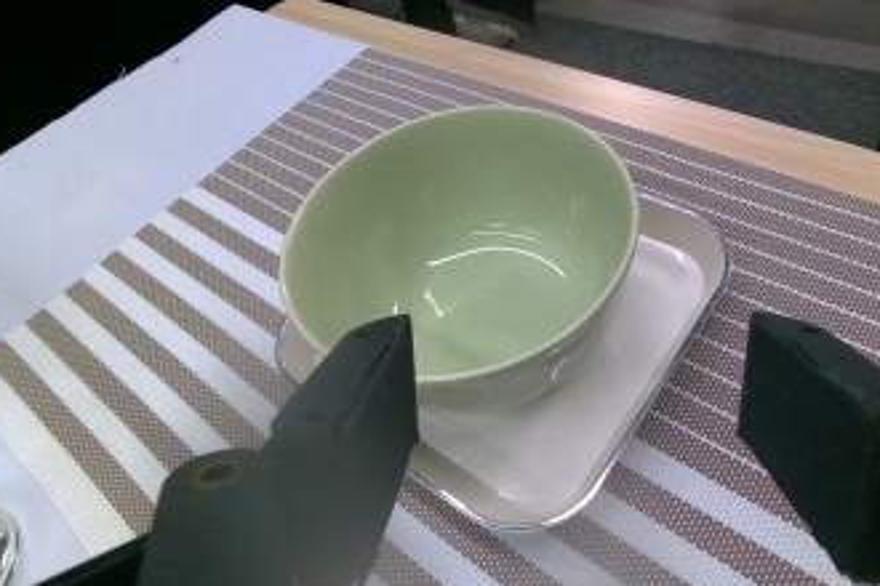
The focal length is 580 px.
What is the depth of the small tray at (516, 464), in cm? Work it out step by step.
Physical size ~ 14.5 cm
Edges: (455, 505), (724, 243)
Size in pixels = sqrt((724 - 455)**2 + (505 - 243)**2) = 376 px
Distance from the camera = focal length * physical size / size in pixels = 580 * 14.5 / 376 = 22.4 cm
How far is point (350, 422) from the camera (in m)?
0.074
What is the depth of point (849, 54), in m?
1.363
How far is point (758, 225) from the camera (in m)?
0.260
